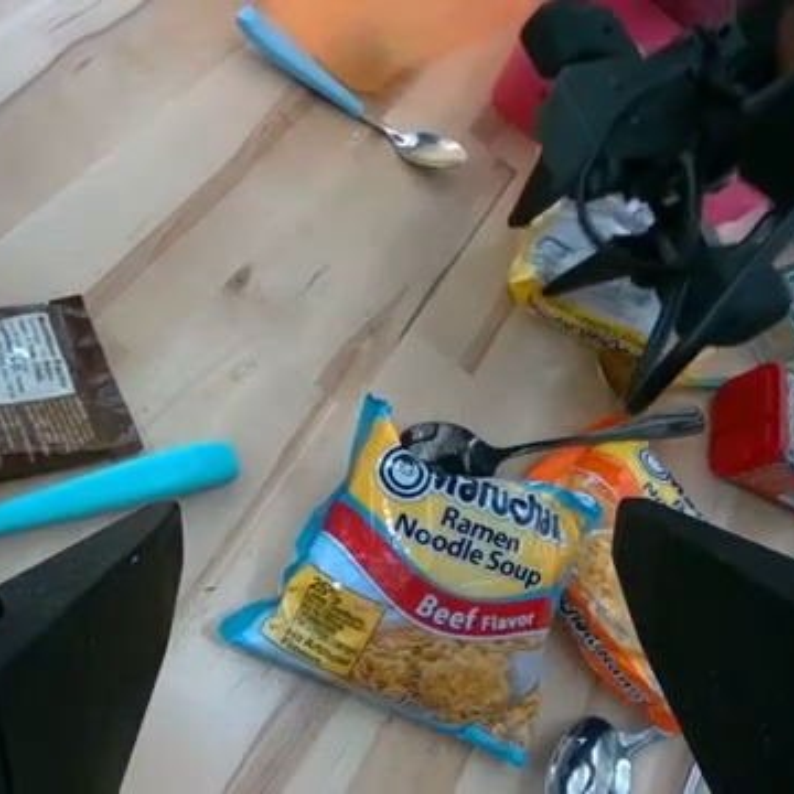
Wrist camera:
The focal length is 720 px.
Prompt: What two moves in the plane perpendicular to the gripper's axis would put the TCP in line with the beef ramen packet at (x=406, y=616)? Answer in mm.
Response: 17 mm to the right, then 117 mm down

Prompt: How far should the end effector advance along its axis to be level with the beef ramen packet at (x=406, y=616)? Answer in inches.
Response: 5.4 in

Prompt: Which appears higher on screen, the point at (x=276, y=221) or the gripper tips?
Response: the point at (x=276, y=221)

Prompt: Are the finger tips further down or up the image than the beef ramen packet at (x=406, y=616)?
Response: up

